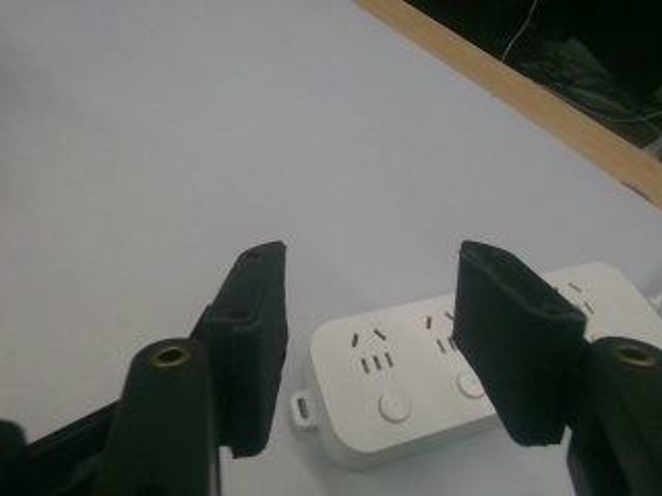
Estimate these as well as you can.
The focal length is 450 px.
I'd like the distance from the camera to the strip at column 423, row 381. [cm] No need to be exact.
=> 22 cm
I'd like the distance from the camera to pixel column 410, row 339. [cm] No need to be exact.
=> 23 cm
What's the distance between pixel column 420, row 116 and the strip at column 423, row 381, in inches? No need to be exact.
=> 11 in
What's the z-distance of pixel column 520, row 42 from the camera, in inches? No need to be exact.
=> 92 in
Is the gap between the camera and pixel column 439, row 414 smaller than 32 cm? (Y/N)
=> Y
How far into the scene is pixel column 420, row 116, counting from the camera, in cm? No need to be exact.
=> 41 cm
